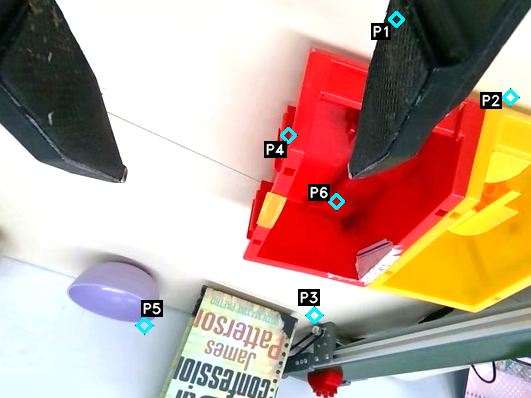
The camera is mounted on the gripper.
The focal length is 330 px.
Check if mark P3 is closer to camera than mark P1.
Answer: No
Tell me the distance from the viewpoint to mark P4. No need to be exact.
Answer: Somewhere near 22 cm.
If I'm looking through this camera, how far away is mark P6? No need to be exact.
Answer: Its depth is about 31 cm.
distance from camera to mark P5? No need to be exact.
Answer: 59 cm or so.
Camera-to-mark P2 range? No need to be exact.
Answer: It's roughly 23 cm from the lens.
